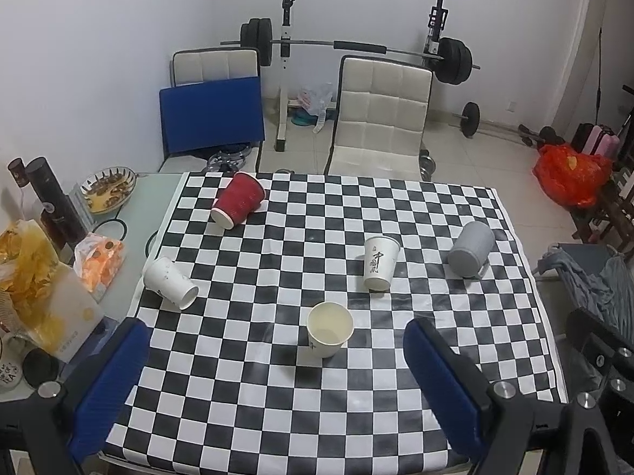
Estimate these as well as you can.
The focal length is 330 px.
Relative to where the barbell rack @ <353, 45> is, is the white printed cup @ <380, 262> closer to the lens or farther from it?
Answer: closer
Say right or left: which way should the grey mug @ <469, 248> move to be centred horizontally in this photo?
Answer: left
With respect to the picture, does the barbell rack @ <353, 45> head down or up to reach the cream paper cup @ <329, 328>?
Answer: down
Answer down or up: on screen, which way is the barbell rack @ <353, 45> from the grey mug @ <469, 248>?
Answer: up
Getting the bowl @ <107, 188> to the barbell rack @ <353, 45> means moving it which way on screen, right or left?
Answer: right
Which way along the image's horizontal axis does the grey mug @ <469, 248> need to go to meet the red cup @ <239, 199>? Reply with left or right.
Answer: left
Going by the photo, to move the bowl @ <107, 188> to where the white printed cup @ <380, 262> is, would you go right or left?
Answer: right
